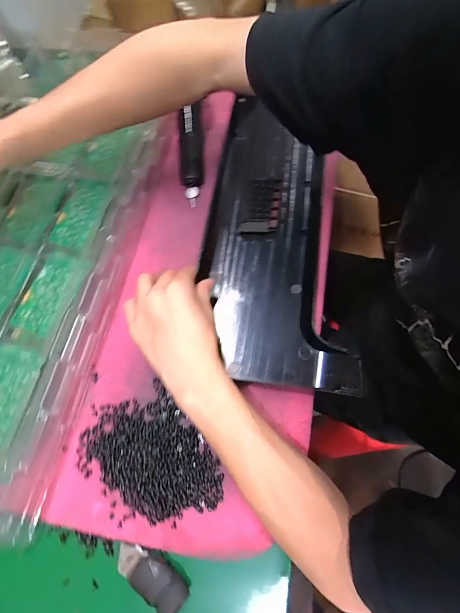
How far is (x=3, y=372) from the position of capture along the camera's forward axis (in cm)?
33.6

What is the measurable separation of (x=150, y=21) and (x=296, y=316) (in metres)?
0.96

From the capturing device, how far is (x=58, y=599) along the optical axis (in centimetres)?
30.6

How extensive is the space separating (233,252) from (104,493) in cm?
30.3

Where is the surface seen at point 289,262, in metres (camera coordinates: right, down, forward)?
(0.075, -0.055, 0.416)

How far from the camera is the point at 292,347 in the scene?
37.5 cm

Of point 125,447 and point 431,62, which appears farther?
point 125,447

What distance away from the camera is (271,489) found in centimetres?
28.0

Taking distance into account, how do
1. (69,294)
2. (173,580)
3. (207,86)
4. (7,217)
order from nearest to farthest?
(173,580)
(207,86)
(69,294)
(7,217)

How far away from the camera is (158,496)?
320 millimetres

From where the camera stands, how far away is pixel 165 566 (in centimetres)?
30.2

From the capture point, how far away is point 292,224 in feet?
1.40

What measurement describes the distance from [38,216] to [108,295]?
13.6 cm

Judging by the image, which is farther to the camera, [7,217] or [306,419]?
[7,217]

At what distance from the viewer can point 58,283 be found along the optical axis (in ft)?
1.23

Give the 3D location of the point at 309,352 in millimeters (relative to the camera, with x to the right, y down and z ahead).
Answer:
(89, 51, 371)

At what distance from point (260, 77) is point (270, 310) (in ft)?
0.76

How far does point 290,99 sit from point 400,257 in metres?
0.18

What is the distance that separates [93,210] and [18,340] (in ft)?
0.58

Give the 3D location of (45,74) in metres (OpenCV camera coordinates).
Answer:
(-0.286, -0.359, 0.510)

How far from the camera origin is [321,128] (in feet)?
1.02

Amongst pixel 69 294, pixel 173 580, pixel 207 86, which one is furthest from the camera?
pixel 69 294
